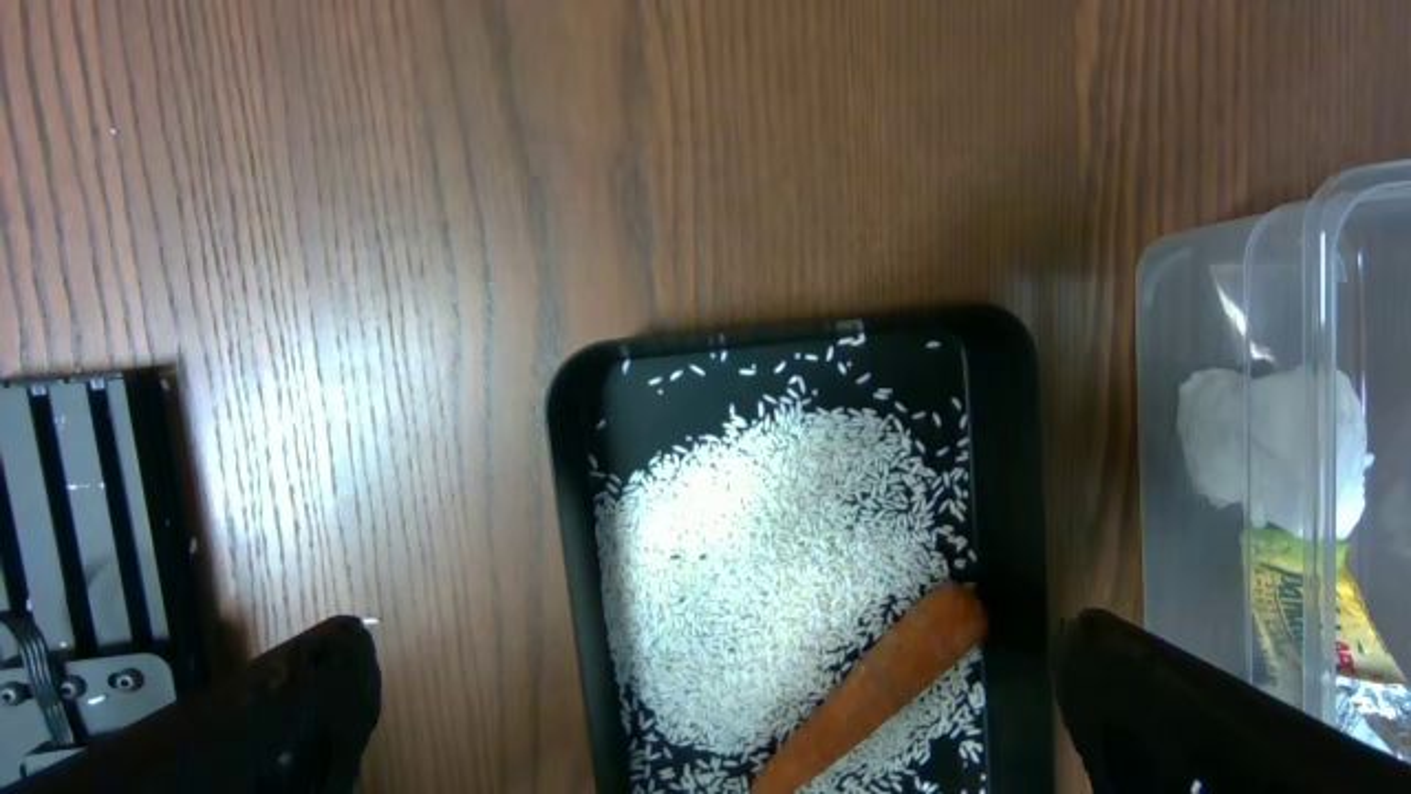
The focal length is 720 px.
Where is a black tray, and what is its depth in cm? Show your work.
Pixel: (569, 508)
Endpoints: (568, 569), (1044, 547)
Size in pixels = √((1044 − 568)² + (569 − 547)²) = 477 px
Real size ≈ 19.8 cm
Distance = focal length × real size ÷ size in pixels = 720 × 19.8 ÷ 477 = 29.9 cm
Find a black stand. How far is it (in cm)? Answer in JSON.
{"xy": [89, 554], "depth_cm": 26.3}
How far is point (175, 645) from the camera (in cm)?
26.9
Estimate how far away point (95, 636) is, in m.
0.265
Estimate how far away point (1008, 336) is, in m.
0.281
